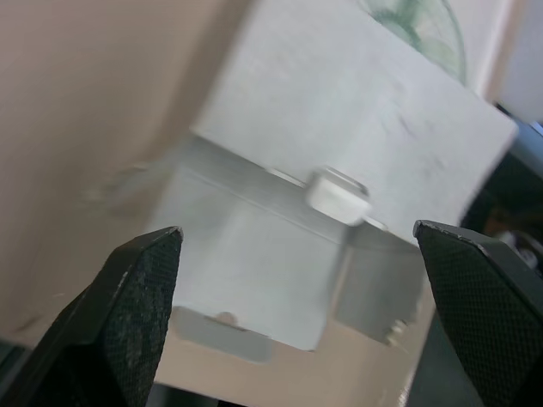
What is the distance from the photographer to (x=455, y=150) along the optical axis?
6.51 inches

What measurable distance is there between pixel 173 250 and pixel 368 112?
0.10 metres

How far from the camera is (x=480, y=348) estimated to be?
0.07 metres

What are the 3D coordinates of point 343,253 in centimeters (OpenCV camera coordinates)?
(5.4, 3.8, 25.7)

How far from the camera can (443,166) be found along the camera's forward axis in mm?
166

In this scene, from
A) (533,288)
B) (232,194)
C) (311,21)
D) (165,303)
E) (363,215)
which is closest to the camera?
(533,288)

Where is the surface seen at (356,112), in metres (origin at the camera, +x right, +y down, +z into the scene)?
(0.037, -0.040, 0.149)

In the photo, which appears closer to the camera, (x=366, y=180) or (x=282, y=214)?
(x=366, y=180)

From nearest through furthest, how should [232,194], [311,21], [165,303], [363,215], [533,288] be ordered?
[533,288] → [165,303] → [311,21] → [363,215] → [232,194]

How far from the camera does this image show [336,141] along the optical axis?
0.15 metres

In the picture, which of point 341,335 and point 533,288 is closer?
point 533,288

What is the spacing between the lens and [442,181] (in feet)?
0.55

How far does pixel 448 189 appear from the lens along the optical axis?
169mm

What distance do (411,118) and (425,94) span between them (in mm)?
13

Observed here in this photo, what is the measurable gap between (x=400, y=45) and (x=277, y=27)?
0.06m

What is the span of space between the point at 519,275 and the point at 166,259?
7.8 centimetres

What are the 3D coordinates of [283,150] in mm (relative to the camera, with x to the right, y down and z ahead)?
(5, -23, 147)

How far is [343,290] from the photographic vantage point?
0.838 ft

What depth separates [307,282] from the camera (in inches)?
9.69

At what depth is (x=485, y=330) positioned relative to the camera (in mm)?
69

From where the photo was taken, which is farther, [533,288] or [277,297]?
[277,297]

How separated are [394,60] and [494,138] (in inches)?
2.69
